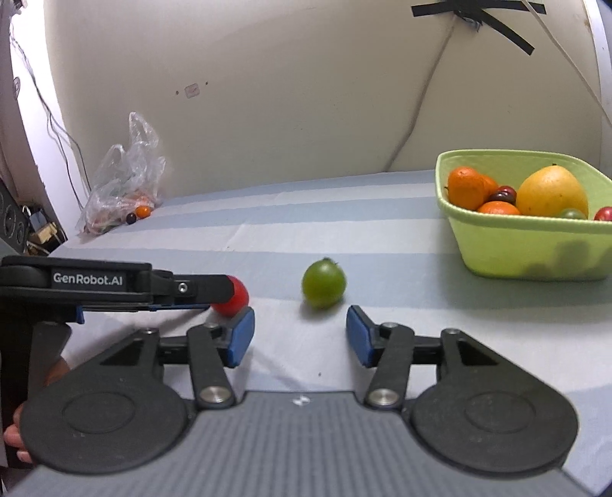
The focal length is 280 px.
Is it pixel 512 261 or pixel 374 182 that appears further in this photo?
pixel 374 182

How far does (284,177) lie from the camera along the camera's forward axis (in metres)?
0.508

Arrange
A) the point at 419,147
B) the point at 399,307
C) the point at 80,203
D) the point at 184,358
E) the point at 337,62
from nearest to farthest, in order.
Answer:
the point at 184,358 → the point at 399,307 → the point at 337,62 → the point at 419,147 → the point at 80,203

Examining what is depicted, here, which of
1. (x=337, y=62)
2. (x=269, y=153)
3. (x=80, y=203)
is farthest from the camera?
(x=80, y=203)

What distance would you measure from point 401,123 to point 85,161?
880mm

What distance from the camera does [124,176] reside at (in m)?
0.535

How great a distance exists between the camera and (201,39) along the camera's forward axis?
40.2 centimetres

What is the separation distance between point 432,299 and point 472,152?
0.188 metres

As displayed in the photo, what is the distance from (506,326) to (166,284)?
0.188m

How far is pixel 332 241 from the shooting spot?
10.24 inches

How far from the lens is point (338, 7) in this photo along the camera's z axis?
1.034ft

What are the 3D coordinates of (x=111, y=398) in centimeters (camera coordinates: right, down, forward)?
(-4.2, 3.4, 4.7)

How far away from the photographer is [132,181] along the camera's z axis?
1.747 ft

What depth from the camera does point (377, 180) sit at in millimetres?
403

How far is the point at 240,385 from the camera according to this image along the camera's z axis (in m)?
0.144

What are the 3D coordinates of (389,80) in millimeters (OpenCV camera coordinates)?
(136, -248, 360)

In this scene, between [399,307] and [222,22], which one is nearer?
[399,307]

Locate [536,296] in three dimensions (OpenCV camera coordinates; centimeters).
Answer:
(15.2, 3.2, 13.2)

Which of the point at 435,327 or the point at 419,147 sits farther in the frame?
the point at 419,147

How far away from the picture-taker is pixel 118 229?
51.9 cm

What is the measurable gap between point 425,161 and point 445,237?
24.4 cm

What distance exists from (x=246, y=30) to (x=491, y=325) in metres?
0.516

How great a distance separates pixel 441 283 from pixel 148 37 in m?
0.673
